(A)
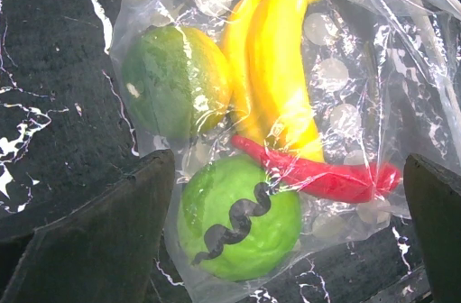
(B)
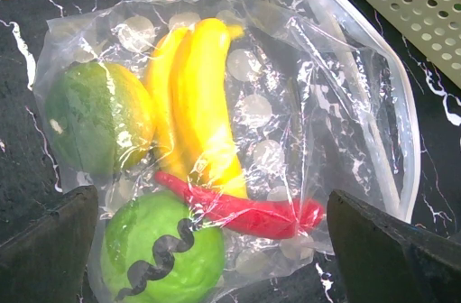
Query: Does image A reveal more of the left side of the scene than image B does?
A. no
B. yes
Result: B
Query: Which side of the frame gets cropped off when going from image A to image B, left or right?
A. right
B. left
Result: B
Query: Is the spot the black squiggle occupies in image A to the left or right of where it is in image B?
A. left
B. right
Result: B
